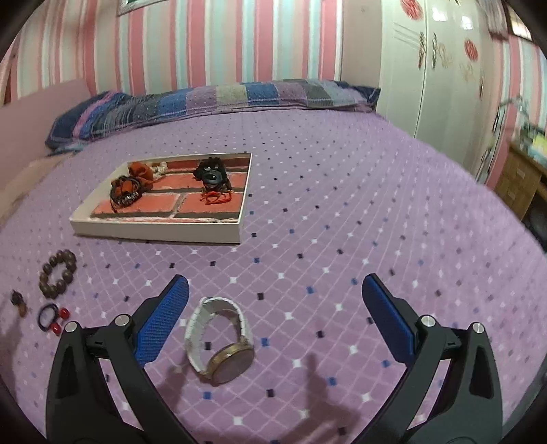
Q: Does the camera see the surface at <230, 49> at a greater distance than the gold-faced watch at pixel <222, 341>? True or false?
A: True
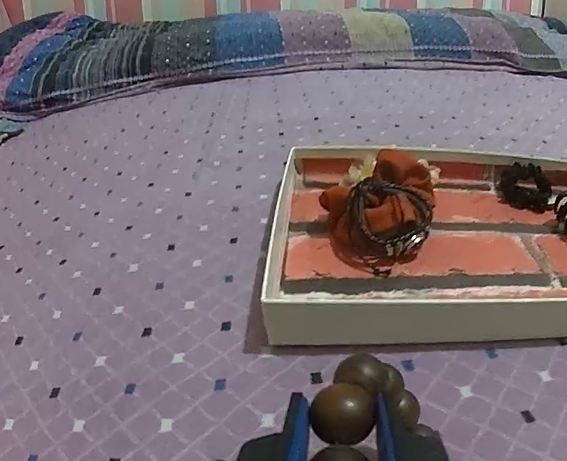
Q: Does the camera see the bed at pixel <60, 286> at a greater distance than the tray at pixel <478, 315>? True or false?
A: True
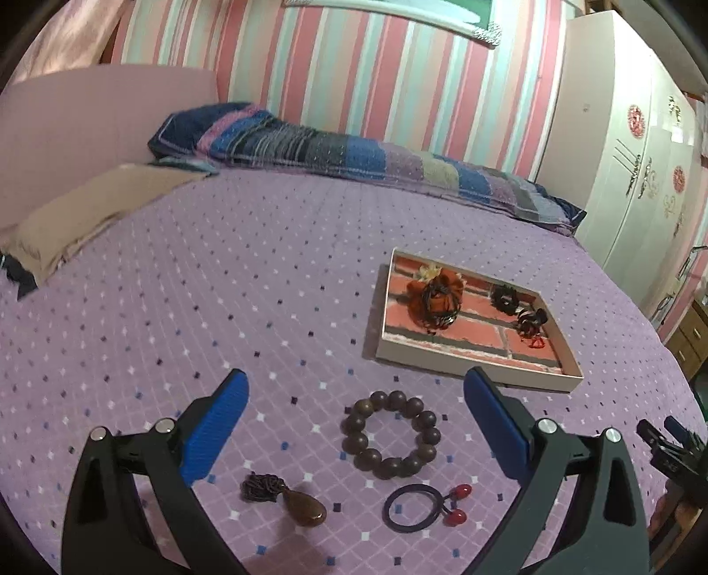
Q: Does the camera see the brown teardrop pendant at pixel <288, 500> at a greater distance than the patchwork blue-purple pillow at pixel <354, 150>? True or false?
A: False
